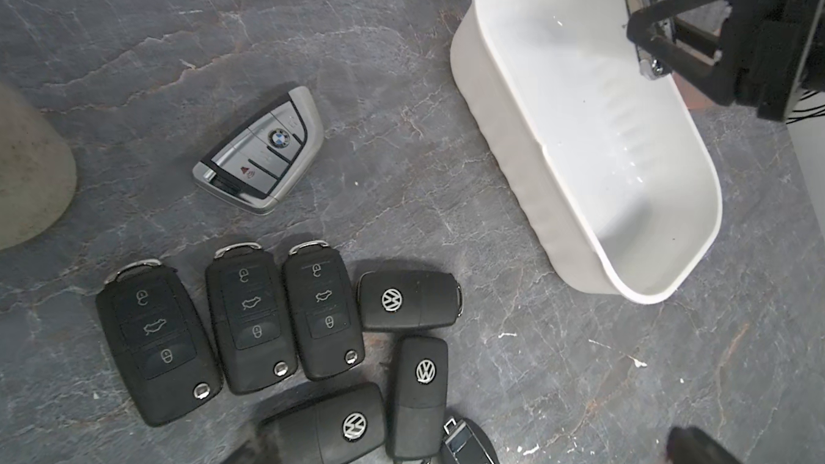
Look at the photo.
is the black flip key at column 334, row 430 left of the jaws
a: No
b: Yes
b
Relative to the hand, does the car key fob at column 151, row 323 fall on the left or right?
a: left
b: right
a
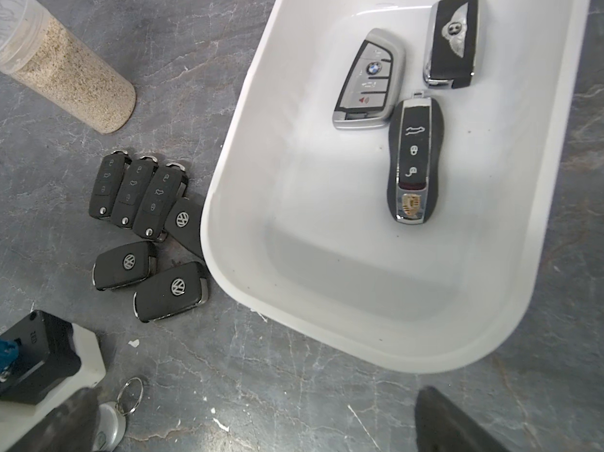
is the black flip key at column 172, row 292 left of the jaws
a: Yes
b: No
a
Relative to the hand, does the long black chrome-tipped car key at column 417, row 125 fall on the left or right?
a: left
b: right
b
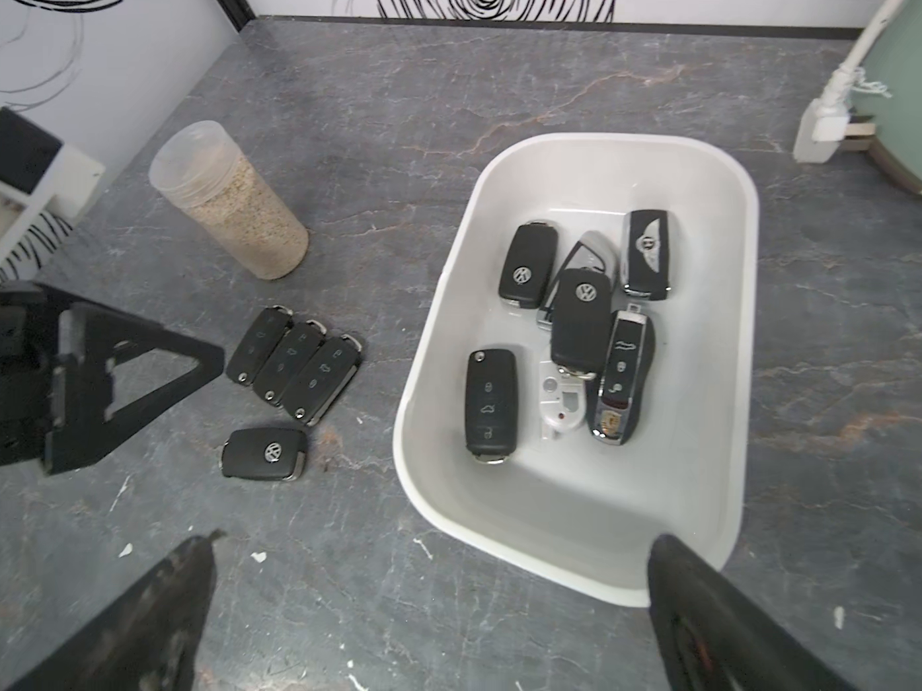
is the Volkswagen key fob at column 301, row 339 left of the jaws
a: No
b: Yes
b
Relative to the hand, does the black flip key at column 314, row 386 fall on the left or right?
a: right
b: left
b
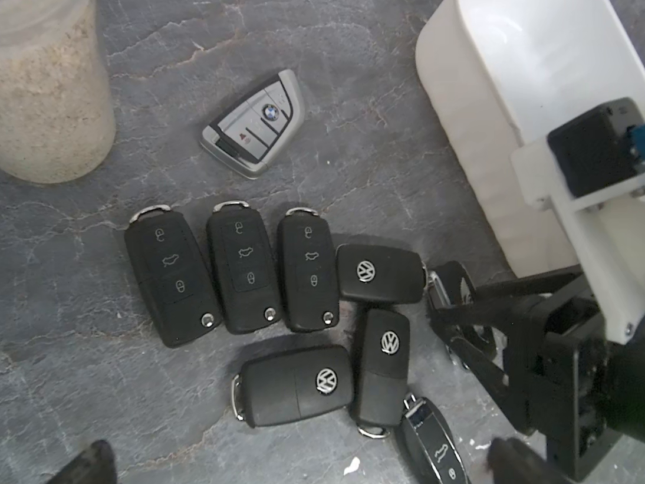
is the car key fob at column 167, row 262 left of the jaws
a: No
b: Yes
b
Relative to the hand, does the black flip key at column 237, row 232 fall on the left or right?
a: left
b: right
a
